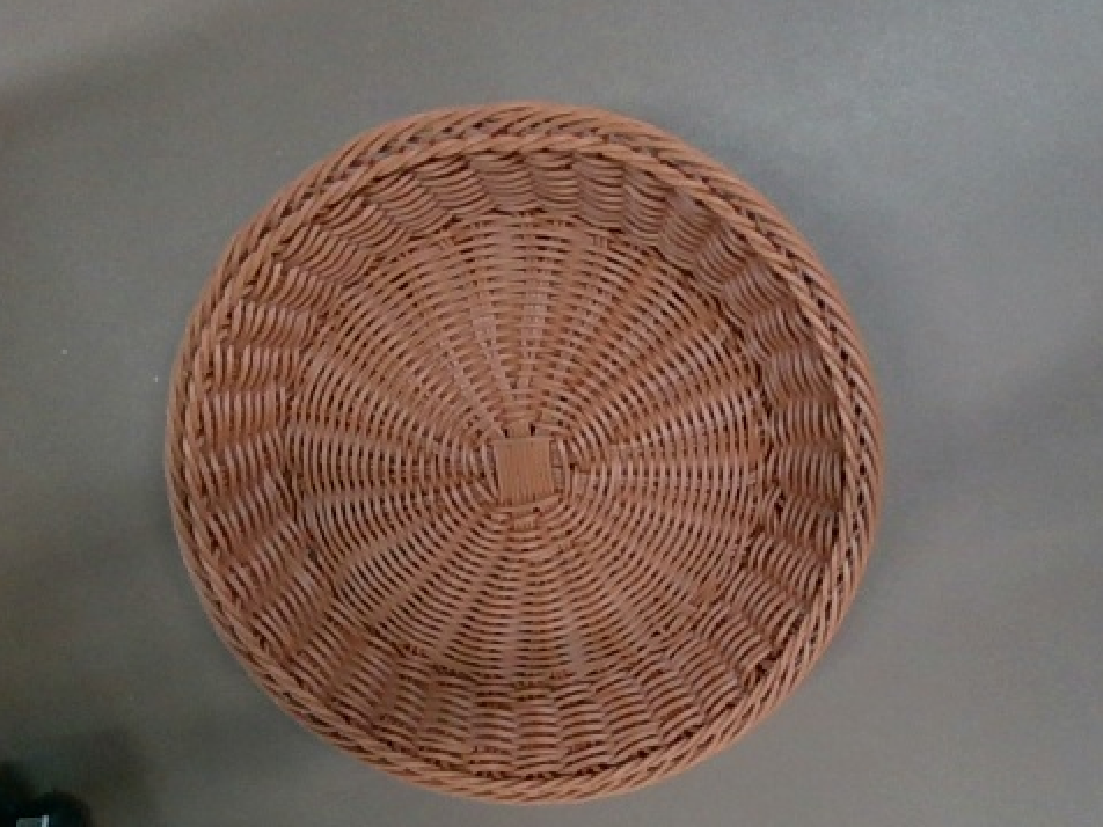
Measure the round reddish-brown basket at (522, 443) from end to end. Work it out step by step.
Real span ≈ 28.7 cm
Edges: (167, 452), (879, 452)
Apparent span = 879 − 167 = 712 px
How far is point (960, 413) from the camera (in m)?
0.417
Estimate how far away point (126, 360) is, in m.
0.408
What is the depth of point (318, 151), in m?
0.385
